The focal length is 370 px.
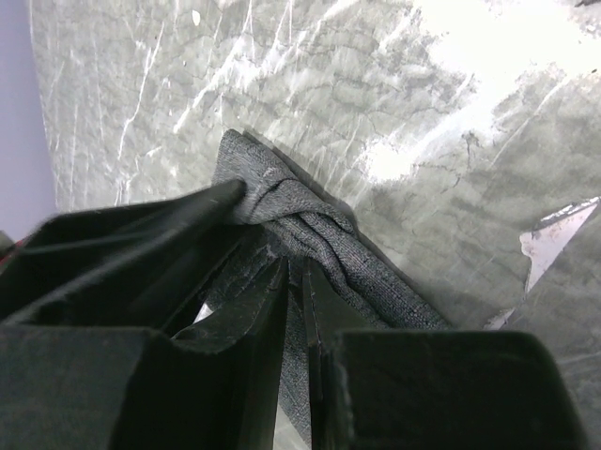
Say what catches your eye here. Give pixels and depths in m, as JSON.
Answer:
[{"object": "napkin", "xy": [376, 272], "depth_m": 0.130}]

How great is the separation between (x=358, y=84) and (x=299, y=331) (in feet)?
0.328

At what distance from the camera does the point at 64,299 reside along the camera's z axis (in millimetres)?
102

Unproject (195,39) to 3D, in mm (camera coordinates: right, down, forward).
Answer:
(-56, -91, 182)

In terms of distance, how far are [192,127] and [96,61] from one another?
0.141 metres

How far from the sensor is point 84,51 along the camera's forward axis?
0.951ft

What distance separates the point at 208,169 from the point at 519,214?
0.154 metres

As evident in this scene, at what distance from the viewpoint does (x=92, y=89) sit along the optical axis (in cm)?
29.9

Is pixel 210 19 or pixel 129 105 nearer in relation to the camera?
pixel 210 19

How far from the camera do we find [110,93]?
0.275 metres

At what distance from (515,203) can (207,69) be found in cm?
15.2

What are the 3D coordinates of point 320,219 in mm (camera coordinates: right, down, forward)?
(5, -1, 141)

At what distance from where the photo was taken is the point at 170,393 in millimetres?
46

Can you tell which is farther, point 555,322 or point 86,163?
point 86,163

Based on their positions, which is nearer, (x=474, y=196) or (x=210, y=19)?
(x=474, y=196)

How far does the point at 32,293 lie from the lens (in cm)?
12.1

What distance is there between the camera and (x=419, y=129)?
112 mm

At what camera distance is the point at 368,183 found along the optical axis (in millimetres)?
130
